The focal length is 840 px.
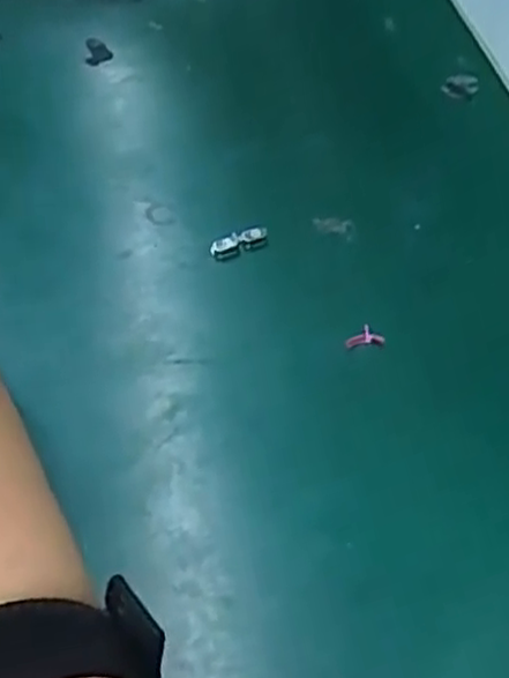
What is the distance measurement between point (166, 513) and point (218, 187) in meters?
0.161

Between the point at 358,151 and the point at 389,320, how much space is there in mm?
105

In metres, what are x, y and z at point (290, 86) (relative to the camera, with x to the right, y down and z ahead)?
(0.018, -0.127, 0.425)

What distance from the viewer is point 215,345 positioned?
32.1cm

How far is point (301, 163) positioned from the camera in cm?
38.4

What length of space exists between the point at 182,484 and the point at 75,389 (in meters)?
0.058

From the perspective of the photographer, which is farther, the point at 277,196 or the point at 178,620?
the point at 277,196

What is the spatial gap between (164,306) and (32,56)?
0.200 metres

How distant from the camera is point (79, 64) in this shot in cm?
43.9

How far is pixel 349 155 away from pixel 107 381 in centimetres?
16.6

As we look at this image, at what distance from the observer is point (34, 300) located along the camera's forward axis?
1.115 feet

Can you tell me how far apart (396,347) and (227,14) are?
0.249 metres

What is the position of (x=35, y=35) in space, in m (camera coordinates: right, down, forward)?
(-0.119, -0.165, 0.456)

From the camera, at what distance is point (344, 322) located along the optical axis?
32.7 centimetres

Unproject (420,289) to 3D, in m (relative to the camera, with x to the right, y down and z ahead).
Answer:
(0.069, -0.021, 0.350)

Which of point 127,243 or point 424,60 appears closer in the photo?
point 127,243

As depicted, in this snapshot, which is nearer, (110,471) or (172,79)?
(110,471)

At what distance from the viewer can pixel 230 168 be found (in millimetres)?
384

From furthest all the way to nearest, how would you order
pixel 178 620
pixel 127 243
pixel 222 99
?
pixel 222 99, pixel 127 243, pixel 178 620

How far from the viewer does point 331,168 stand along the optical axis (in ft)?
1.263

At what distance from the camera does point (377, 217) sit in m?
0.371

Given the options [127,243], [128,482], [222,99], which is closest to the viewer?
[128,482]

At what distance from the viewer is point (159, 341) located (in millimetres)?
323
